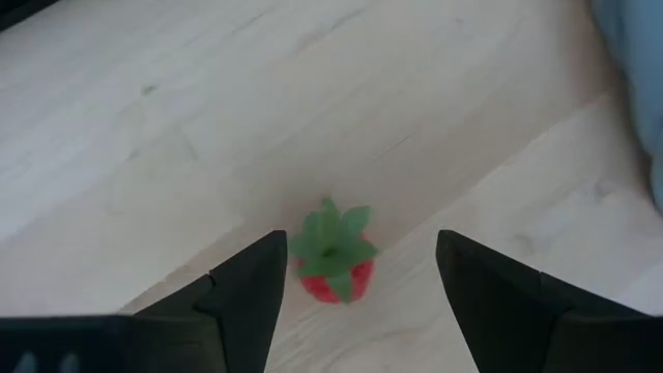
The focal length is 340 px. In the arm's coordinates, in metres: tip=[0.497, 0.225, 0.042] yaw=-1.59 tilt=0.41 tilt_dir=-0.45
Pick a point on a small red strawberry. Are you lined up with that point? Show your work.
Small red strawberry: pixel (334, 262)
Going straight down, the gripper lands at: (346, 237)
Gap right in the image ≈ -0.005 m
Gap up in the image ≈ -0.010 m
Image right, in the arm's axes = (cos(yaw), sin(yaw)) = (cos(-1.59), sin(-1.59)) = (-0.019, -1.000)
Image up, in the arm's axes = (-sin(yaw), cos(yaw)) = (1.000, -0.019)
Move = gap right * image right + gap up * image up = -0.005 * (-0.019, -1.000) + (-0.010) * (1.000, -0.019) = (-0.010, 0.005) m
Target = tip + move = (0.497, 0.225) + (-0.010, 0.005) = (0.487, 0.230) m
Distance to move = sqrt((-0.010)^2 + 0.005^2) = 0.011 m
Lined up (within 0.02 m)? 0.011 < 0.02, so yes
